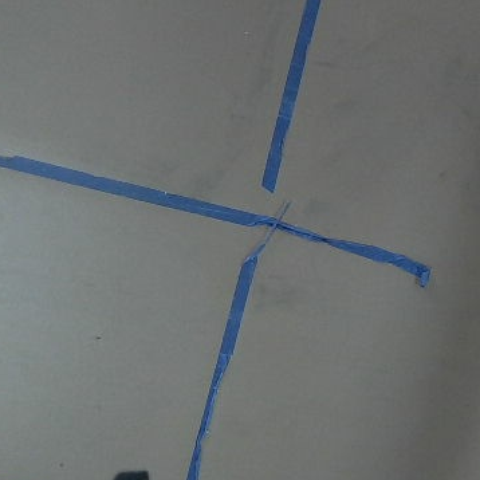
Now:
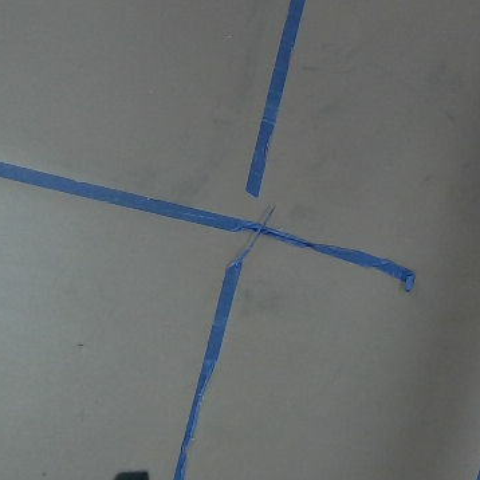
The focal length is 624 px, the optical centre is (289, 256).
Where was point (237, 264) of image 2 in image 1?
[253, 259]
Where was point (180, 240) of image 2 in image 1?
[196, 235]
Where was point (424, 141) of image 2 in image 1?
[440, 137]
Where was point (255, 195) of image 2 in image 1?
[271, 190]
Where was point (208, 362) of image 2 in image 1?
[223, 356]
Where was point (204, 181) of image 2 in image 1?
[220, 176]
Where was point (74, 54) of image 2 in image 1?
[93, 50]
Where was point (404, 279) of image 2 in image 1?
[419, 275]
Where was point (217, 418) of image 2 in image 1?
[232, 412]
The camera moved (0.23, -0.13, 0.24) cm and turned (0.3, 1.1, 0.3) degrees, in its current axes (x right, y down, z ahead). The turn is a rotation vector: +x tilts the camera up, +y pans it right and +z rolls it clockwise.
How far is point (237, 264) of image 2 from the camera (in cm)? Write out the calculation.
Match in image 1: (253, 259)
Lens distortion: small
Corrected for the turn = (253, 259) rotated by (-0.3, -1.1, -0.3) degrees = (241, 262)
Parallax in x = 241 − 237 = 4 px, too small to triangulate
Estimated depth ≈ 45.3 cm
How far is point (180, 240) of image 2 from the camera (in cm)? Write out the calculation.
Match in image 1: (196, 235)
Lens distortion: small
Corrected for the turn = (196, 235) rotated by (-0.3, -1.1, -0.3) degrees = (184, 239)
Parallax in x = 184 − 180 = 4 px, too small to triangulate
Estimated depth ≈ 44.5 cm
